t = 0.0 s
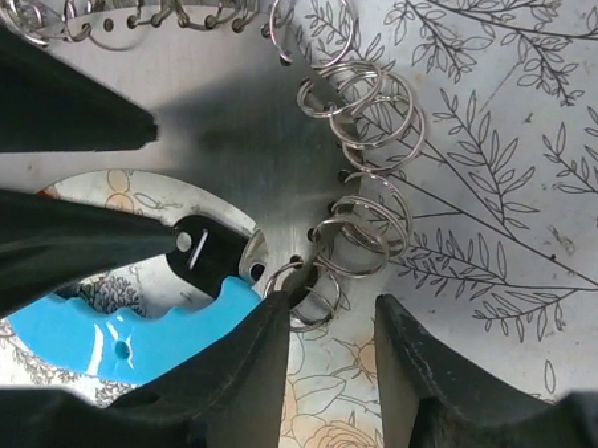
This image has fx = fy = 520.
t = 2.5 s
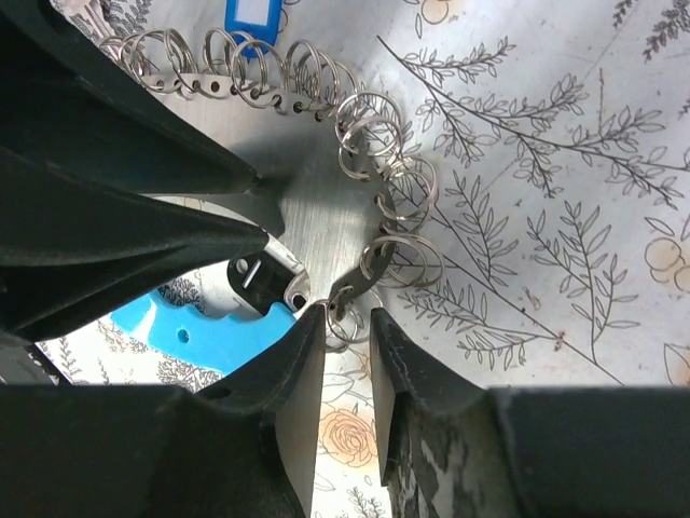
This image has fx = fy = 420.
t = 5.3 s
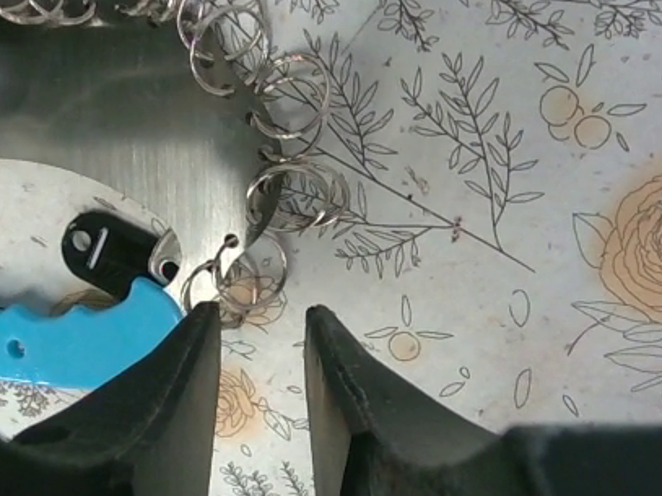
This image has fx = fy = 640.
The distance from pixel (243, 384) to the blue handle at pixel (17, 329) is 0.07 m.
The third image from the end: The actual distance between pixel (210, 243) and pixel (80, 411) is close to 0.13 m.
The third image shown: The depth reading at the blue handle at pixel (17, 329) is 0.19 m.
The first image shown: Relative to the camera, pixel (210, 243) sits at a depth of 0.17 m.
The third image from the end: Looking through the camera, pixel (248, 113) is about 0.15 m away.
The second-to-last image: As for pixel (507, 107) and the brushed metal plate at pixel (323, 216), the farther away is the brushed metal plate at pixel (323, 216).
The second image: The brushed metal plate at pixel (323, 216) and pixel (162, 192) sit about 0.06 m from each other.
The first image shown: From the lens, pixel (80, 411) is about 0.04 m away.
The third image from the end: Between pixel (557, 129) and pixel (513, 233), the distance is 0.03 m.
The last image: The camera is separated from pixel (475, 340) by 0.18 m.
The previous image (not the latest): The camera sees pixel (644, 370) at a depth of 0.13 m.
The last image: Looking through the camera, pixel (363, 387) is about 0.09 m away.
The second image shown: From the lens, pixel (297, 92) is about 0.16 m away.
